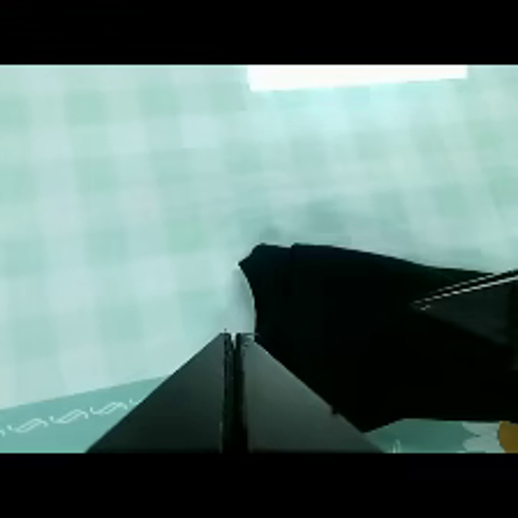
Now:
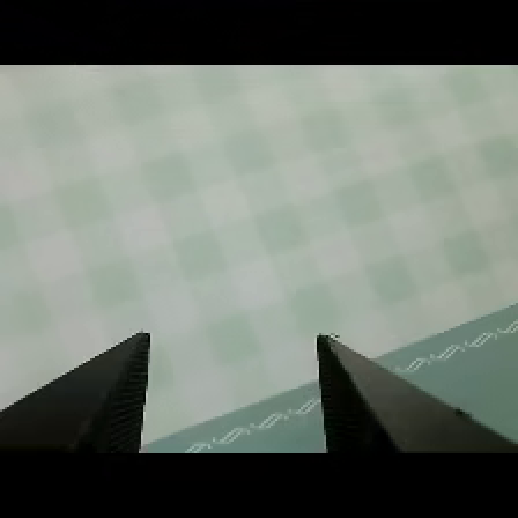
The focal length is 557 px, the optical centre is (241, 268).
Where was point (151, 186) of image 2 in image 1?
[155, 167]
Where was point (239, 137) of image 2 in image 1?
[234, 142]
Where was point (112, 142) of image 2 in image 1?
[128, 127]
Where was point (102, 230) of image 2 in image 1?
[108, 195]
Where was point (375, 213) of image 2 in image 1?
[339, 223]
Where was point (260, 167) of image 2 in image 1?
[248, 169]
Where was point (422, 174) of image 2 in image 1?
[382, 199]
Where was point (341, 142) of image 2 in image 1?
[318, 161]
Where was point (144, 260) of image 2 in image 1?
[139, 225]
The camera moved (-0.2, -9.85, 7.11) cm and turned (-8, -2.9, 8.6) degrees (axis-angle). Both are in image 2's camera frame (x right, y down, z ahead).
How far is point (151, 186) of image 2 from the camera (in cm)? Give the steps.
Match in image 1: (155, 167)
Lens distortion: small
Without the rotation = (155, 167) rotated by (8, 2.9, -8.6) degrees = (161, 98)
Parallax in y = 98 - 186 = -88 px
Pixels from centre = 98 - 268 = -170 px
Depth = (focal length * move down - pixels from centre * move ahead) / parallax = (557 * (-9.85) - (-170) * 7.11) / (-88) = (-5486.45 - (-1208.7)) / (-88) = -4277.75 / (-88) = 48.6 cm
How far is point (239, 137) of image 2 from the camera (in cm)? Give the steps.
Match in image 1: (234, 142)
Lens distortion: small
Without the rotation = (234, 142) rotated by (8, 2.9, -8.6) degrees = (237, 58)
Parallax in y = 58 - 137 = -79 px
Pixels from centre = 58 - 268 = -210 px
Depth = (focal length * move down - pixels from centre * move ahead) / parallax = (557 * (-9.85) - (-210) * 7.11) / (-79) = (-5486.45 - (-1493.1)) / (-79) = -3993.35 / (-79) = 50.5 cm
